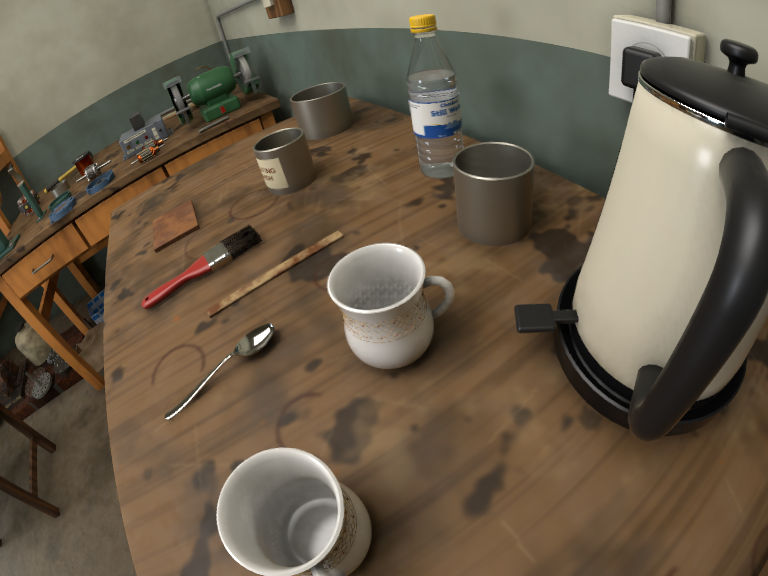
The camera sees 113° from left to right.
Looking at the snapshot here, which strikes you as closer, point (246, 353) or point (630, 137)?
point (630, 137)

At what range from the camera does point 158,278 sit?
47.5 centimetres

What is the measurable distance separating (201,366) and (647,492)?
39.5 centimetres

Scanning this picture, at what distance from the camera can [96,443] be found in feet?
4.232

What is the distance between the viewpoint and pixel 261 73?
4.823ft

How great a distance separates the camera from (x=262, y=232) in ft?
1.633

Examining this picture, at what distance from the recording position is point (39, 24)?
3.743 ft

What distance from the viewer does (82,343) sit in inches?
62.26

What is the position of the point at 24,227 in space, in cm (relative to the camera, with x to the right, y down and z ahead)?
(-152.2, -25.6, 114.5)

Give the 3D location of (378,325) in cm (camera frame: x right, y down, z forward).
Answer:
(-0.4, 2.6, 27.0)

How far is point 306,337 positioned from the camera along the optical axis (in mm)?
355

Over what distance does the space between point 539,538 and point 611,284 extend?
6.58 inches

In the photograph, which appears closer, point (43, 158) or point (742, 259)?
point (742, 259)

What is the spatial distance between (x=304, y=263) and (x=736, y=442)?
45.5 cm

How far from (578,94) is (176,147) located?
4.217 feet

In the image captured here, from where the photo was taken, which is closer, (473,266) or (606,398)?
(606,398)

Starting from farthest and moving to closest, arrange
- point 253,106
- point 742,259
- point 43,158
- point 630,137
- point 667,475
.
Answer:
1. point 43,158
2. point 253,106
3. point 667,475
4. point 630,137
5. point 742,259

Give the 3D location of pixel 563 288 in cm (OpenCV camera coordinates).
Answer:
(15.4, 0.0, 31.1)

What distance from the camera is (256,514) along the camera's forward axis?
200 mm

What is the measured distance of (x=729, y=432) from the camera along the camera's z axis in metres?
0.203

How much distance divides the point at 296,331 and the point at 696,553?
0.380m

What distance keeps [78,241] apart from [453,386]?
1490mm

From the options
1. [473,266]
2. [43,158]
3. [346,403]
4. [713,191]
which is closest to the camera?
[713,191]
